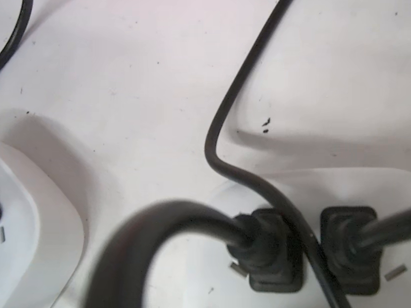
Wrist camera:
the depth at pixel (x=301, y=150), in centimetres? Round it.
13 centimetres

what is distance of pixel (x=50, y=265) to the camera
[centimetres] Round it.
17 centimetres

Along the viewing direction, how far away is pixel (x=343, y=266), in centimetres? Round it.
9 centimetres

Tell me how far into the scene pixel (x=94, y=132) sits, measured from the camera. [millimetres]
179 millimetres

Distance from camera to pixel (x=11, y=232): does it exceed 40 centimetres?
nope

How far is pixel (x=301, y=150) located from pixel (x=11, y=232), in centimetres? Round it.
13 centimetres

